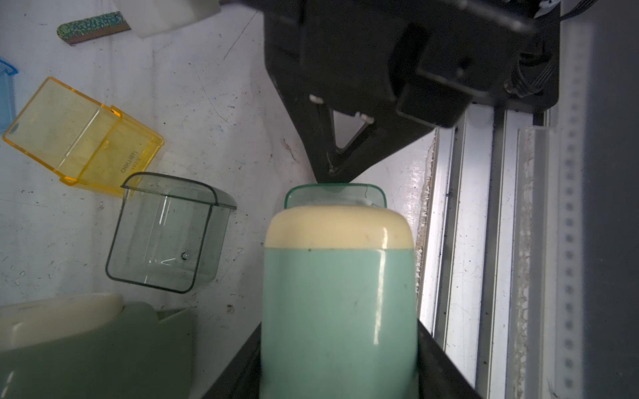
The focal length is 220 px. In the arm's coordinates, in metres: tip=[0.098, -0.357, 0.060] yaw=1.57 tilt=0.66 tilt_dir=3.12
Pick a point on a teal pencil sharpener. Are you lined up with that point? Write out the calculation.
Teal pencil sharpener: at (338, 294)
Where the gripper would land if it went straight down: (331, 327)
Offset right in the picture ≈ 0.002 m
Offset up in the picture ≈ 0.018 m
Picture right, in the arm's axes = (cos(yaw), sin(yaw)) = (cos(1.57), sin(1.57)) = (0.001, 1.000)
Picture up, in the arm's axes = (-sin(yaw), cos(yaw)) = (-1.000, 0.001)
Move = offset right × picture right + offset up × picture up = 0.002 × (0.001, 1.000) + 0.018 × (-1.000, 0.001) = (-0.018, 0.002) m
Target = tip + move = (0.098, -0.357) + (-0.018, 0.002) = (0.080, -0.355) m
Length of the move = √((-0.018)² + 0.002²) = 0.018 m
Lined up (within 0.02 m)? 0.018 < 0.02, so yes
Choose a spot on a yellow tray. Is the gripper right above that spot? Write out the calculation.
Yellow tray: at (79, 134)
Where the gripper would land if it went straight down: (331, 327)
Offset right in the picture ≈ -0.173 m
Offset up in the picture ≈ 0.102 m
Picture right, in the arm's axes = (cos(yaw), sin(yaw)) = (cos(1.57), sin(1.57)) = (0.001, 1.000)
Picture up, in the arm's axes = (-sin(yaw), cos(yaw)) = (-1.000, 0.001)
Move = offset right × picture right + offset up × picture up = -0.173 × (0.001, 1.000) + 0.102 × (-1.000, 0.001) = (-0.102, -0.173) m
Target = tip + move = (0.098, -0.357) + (-0.102, -0.173) = (-0.004, -0.530) m
Length of the move = √((-0.102)² + (-0.173)²) = 0.201 m
Lined up (within 0.02 m)? 0.201 ≥ 0.02, so no
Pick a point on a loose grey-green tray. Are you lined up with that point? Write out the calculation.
Loose grey-green tray: at (165, 235)
Where the gripper would land if it went straight down: (331, 327)
Offset right in the picture ≈ -0.107 m
Offset up in the picture ≈ 0.038 m
Picture right, in the arm's axes = (cos(yaw), sin(yaw)) = (cos(1.57), sin(1.57)) = (0.001, 1.000)
Picture up, in the arm's axes = (-sin(yaw), cos(yaw)) = (-1.000, 0.001)
Move = offset right × picture right + offset up × picture up = -0.107 × (0.001, 1.000) + 0.038 × (-1.000, 0.001) = (-0.038, -0.107) m
Target = tip + move = (0.098, -0.357) + (-0.038, -0.107) = (0.060, -0.464) m
Length of the move = √((-0.038)² + (-0.107)²) = 0.114 m
Lined up (within 0.02 m)? 0.114 ≥ 0.02, so no
